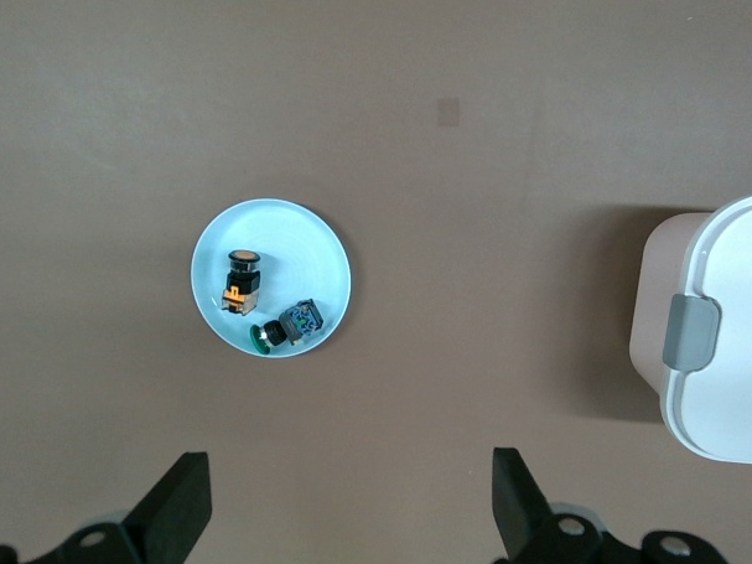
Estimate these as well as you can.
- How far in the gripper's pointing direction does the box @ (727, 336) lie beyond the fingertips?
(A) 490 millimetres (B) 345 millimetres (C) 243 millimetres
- C
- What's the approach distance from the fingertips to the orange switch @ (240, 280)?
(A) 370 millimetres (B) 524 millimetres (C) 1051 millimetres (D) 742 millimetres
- A
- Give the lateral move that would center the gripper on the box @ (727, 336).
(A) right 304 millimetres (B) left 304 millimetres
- A
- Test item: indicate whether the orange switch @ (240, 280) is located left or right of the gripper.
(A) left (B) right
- A
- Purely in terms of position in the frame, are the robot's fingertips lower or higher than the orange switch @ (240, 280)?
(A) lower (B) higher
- A
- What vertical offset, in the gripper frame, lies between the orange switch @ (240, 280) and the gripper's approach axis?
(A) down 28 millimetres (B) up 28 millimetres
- B
